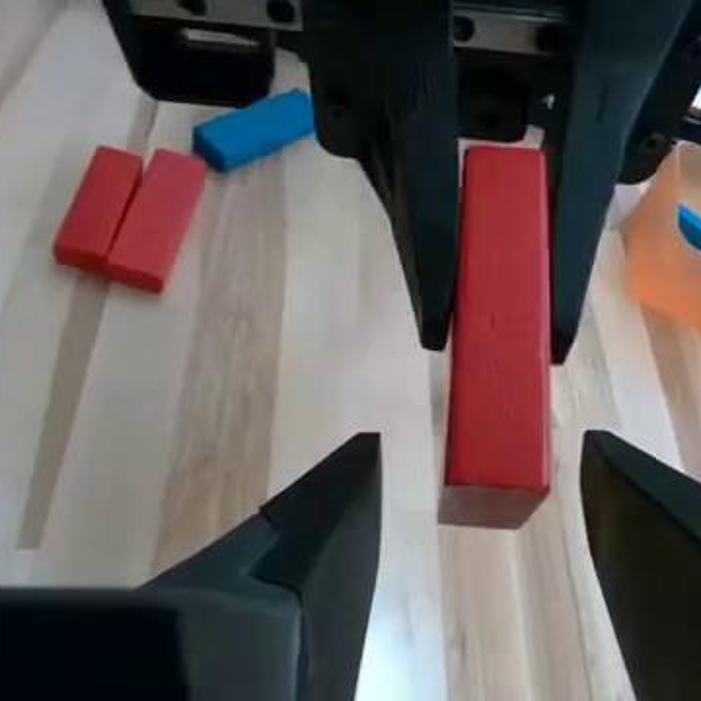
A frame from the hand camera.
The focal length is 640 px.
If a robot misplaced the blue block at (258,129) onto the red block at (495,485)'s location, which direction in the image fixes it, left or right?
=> left
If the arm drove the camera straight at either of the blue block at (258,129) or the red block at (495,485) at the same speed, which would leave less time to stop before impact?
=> the red block
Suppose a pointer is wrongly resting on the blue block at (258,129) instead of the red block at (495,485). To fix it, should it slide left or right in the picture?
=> right
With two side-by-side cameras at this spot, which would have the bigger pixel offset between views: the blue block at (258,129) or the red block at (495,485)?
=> the red block
